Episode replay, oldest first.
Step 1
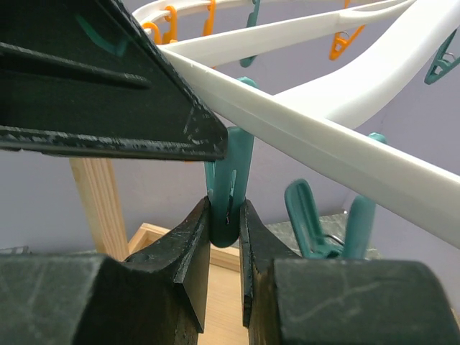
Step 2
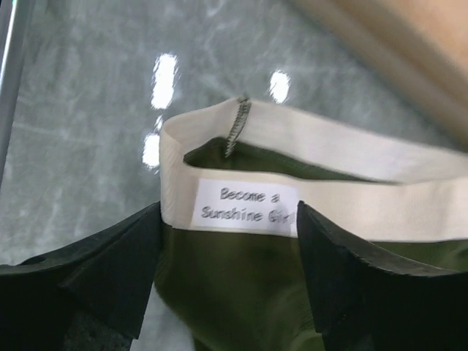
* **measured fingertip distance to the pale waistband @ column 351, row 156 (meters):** 0.09
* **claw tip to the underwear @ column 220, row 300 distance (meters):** 0.06
